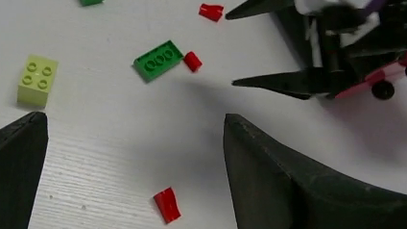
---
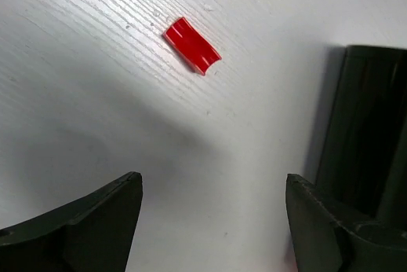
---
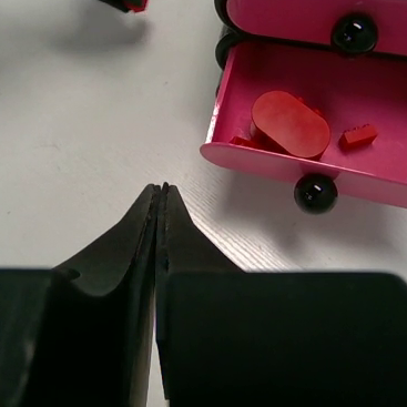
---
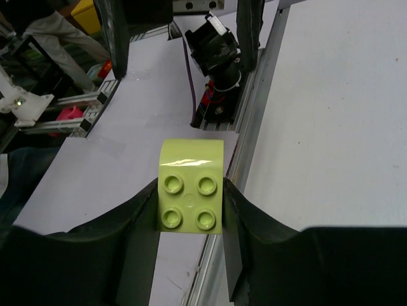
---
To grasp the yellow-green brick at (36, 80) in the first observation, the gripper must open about 0.03 metres.
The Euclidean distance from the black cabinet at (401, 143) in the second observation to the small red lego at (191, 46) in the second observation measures 0.14 metres.
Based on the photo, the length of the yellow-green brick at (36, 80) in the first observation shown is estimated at 0.06 metres.
